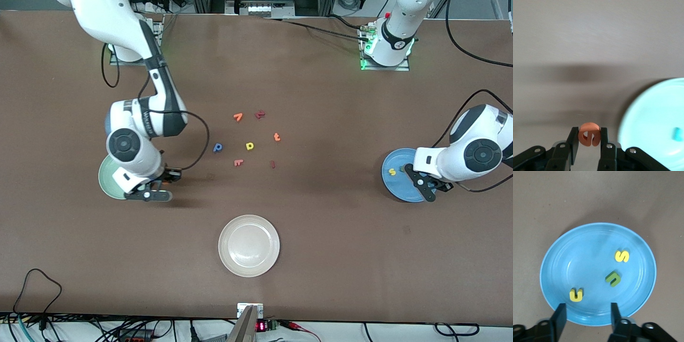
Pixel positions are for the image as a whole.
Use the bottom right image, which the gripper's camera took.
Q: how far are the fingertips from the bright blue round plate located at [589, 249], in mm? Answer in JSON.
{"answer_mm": 103}
